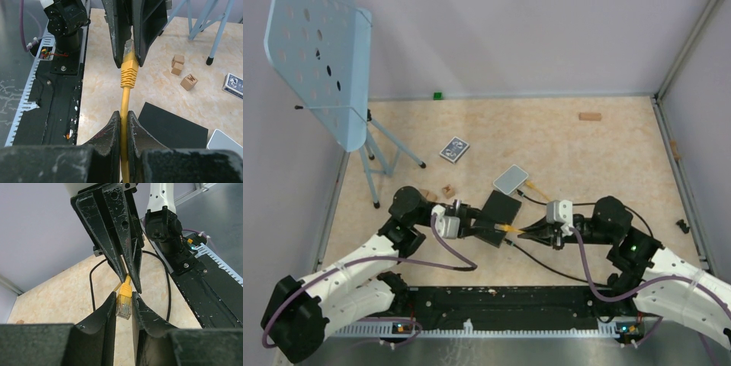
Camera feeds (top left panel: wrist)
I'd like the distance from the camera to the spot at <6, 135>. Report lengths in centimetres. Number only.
33.4
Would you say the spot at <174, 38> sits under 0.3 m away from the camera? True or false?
False.
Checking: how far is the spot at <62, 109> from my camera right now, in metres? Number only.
0.383
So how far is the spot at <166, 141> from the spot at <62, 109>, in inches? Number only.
9.5
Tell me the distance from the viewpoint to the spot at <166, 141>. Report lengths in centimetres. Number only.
34.0
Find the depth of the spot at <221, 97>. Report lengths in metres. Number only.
0.457
